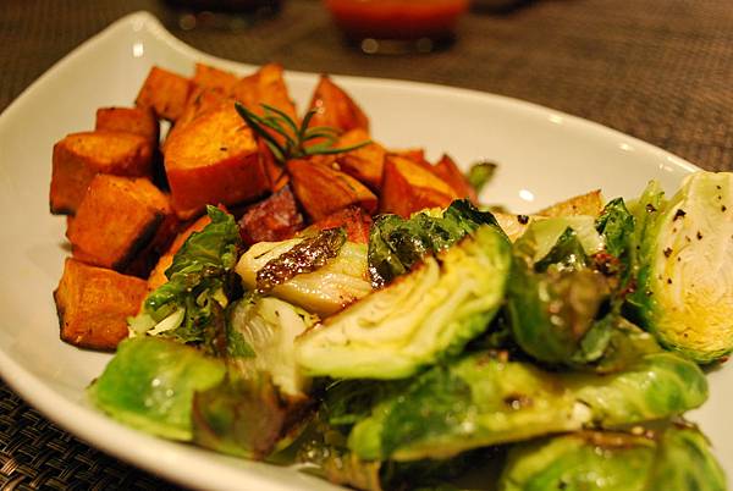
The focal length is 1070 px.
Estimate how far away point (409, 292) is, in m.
0.19
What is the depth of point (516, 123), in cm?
30.2
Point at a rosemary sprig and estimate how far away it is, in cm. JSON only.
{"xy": [293, 133], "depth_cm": 27.0}
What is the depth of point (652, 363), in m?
0.19
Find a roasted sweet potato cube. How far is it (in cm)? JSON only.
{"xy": [214, 164], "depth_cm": 24.3}
